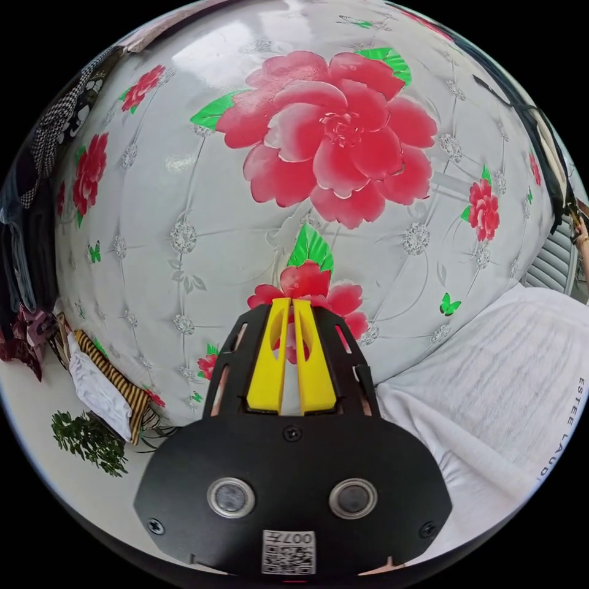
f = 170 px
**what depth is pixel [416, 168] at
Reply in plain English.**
Looks like 17.1 cm.

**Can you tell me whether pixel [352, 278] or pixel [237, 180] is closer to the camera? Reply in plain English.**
Pixel [237, 180], by the look of it.

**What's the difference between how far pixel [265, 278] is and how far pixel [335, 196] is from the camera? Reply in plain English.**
by 6.2 cm

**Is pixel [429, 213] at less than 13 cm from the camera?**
nope

